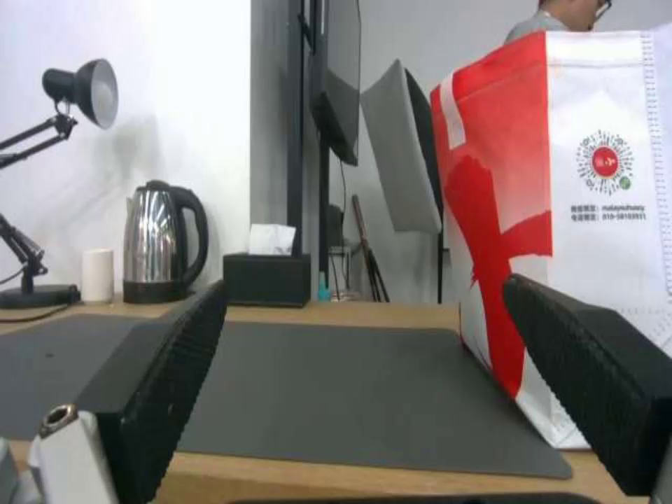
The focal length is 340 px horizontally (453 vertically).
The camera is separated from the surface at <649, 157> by 285 mm.
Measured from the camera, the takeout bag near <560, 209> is 291 mm away.
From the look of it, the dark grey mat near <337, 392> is 390 mm from the camera.
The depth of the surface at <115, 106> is 844 mm.
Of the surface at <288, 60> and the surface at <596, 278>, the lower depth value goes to the surface at <596, 278>.
